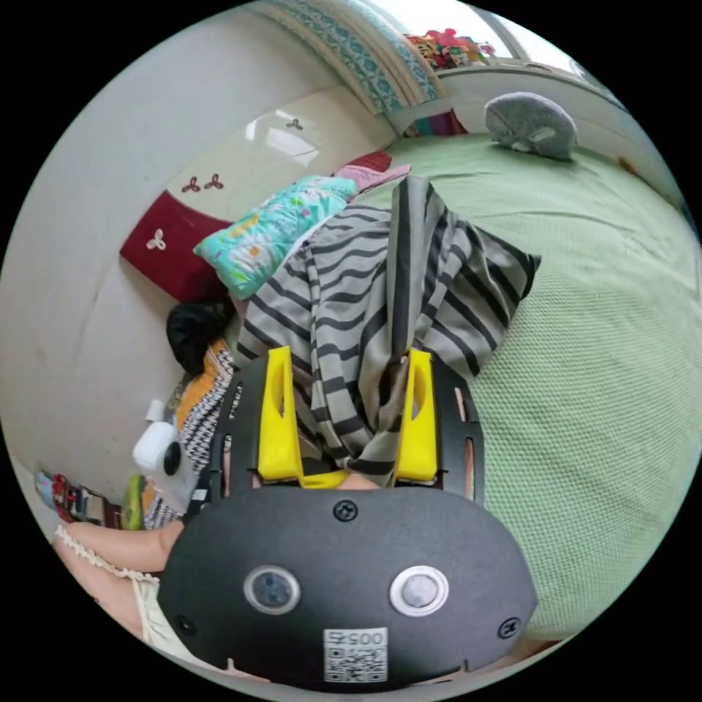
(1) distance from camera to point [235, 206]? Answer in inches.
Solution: 27.6 inches
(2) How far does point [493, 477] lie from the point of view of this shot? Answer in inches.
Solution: 7.9 inches
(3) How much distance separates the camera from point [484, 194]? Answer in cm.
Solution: 40.7 centimetres
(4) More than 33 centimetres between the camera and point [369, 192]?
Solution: yes
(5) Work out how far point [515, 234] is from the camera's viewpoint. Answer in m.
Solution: 0.311 metres
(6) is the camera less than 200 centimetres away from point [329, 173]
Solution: yes
